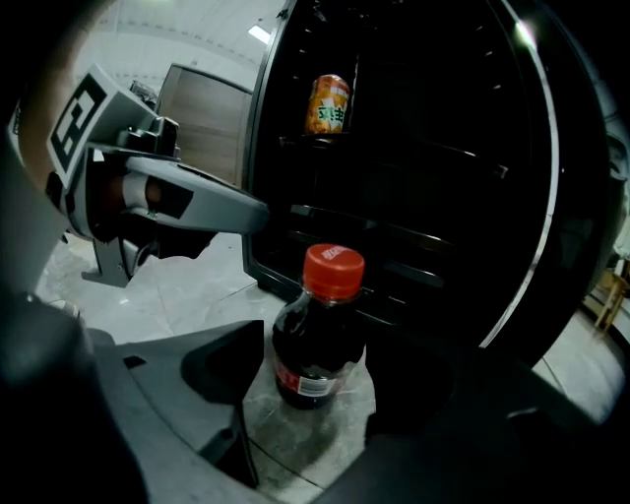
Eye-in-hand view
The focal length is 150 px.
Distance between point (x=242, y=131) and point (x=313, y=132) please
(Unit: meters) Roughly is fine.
roughly 0.77 meters
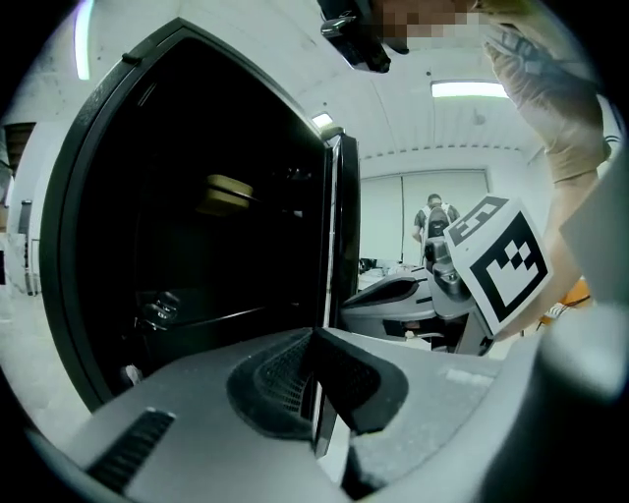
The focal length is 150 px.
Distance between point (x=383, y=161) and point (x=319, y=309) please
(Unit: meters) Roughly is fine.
roughly 3.54 meters
